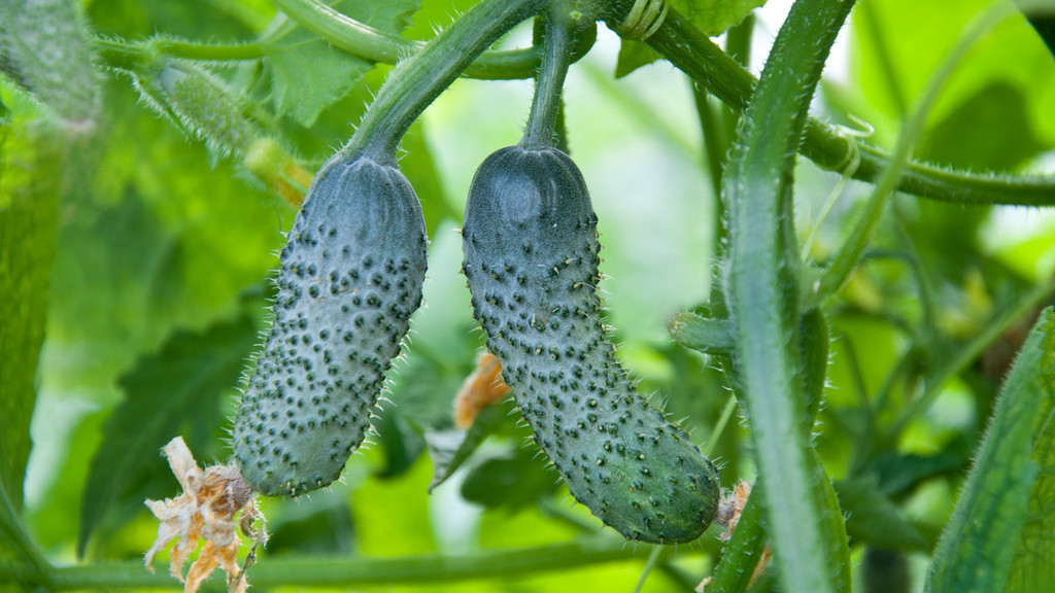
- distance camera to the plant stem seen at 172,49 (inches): 14.6
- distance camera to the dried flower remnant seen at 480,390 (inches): 15.1
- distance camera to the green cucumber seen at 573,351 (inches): 12.1
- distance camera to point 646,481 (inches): 11.9
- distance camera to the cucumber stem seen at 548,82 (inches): 12.1
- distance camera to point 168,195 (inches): 22.2
